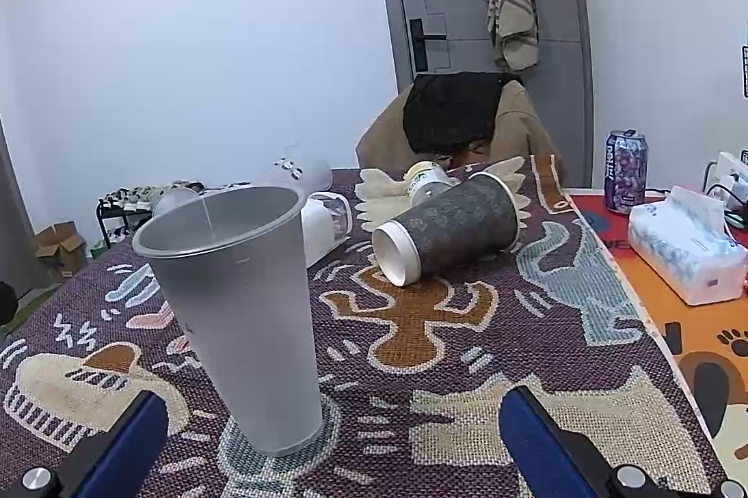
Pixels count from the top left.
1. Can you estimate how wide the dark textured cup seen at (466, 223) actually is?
around 6.8 centimeters
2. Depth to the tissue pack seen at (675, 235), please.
around 31.4 centimeters
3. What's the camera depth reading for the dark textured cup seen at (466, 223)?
around 37.9 centimeters
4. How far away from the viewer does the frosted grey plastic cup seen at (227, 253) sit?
around 16.5 centimeters
